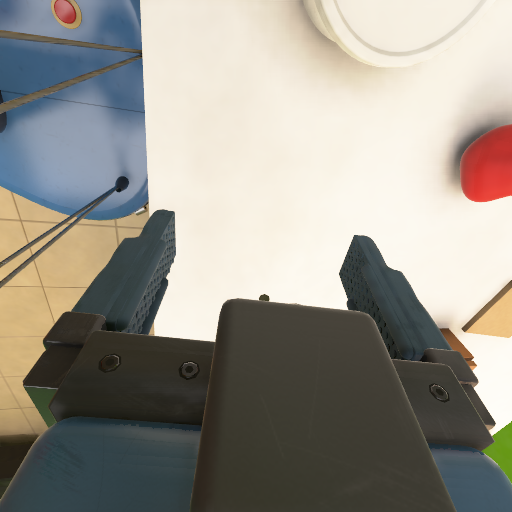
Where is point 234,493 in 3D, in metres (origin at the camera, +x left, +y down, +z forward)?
(0.002, 0.026, 0.031)

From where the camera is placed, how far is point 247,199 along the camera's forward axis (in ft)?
0.813

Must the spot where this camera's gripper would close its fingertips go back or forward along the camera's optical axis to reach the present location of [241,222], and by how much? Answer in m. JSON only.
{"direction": "forward", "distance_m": 0.102}

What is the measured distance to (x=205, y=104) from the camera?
0.200 m

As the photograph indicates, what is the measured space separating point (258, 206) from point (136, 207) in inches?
22.89

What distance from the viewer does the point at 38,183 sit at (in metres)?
0.662

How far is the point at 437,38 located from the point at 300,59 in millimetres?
81

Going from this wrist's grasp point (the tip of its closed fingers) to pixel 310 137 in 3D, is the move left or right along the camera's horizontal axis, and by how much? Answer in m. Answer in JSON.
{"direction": "right", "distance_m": 0.039}

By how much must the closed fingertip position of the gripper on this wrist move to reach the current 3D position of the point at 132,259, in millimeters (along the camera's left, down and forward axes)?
(51, 8, -49)

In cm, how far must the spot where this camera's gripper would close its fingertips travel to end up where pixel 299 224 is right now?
12.2

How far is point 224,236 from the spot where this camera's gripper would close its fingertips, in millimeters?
113

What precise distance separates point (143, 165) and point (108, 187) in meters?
0.105

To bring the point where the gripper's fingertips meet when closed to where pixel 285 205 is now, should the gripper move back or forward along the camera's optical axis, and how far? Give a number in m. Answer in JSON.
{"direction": "forward", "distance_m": 0.099}

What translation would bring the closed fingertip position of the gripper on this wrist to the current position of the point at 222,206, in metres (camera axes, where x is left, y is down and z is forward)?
(0.033, -0.037, 0.090)

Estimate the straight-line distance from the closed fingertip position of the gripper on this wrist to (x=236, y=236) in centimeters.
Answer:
11.3

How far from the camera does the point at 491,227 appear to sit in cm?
31.4

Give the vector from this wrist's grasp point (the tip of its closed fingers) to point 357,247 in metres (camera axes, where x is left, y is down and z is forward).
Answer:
(-0.048, 0.002, -0.012)

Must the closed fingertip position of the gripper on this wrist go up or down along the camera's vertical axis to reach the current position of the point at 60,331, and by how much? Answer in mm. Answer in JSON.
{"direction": "down", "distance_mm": 27}

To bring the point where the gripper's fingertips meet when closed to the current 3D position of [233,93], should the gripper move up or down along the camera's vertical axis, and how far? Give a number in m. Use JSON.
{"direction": "up", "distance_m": 0.107}

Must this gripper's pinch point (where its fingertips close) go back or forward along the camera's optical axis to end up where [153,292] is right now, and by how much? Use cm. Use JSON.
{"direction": "back", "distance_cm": 3.6}
